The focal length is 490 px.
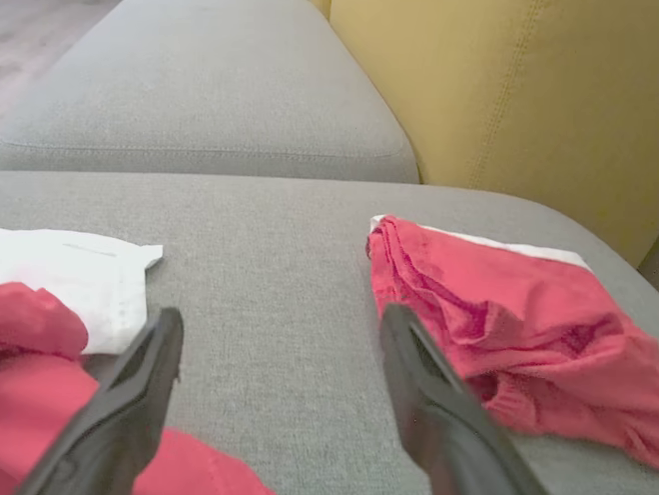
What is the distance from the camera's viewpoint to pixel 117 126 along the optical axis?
577mm

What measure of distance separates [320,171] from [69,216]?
1.090ft

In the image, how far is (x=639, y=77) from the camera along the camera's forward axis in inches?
21.54

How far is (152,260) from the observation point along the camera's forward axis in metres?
0.301

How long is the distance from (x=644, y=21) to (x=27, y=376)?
0.604 m

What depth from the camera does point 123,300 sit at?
0.253 meters

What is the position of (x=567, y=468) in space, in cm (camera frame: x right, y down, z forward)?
(11.4, 10.6, 24.0)

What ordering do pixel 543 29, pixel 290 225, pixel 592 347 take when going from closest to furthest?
pixel 592 347 < pixel 290 225 < pixel 543 29

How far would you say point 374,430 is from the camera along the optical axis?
0.772 ft

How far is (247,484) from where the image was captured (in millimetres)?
163

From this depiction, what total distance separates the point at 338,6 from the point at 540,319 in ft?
4.216

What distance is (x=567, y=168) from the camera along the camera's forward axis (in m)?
0.599

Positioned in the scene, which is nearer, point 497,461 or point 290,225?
point 497,461

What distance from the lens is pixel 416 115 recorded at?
726mm

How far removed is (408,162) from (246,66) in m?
0.292

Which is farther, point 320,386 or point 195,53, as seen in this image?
point 195,53

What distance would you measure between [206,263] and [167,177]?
0.523 ft

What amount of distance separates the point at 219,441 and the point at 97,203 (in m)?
0.237

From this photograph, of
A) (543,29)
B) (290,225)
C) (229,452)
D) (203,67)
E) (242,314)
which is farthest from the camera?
(203,67)

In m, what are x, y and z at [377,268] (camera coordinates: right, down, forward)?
(0.028, 0.012, 0.292)

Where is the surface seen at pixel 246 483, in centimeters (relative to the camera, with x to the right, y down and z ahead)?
(-2.9, 8.2, 16.4)

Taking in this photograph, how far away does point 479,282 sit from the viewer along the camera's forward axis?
0.255 meters

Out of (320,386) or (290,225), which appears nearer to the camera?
(320,386)
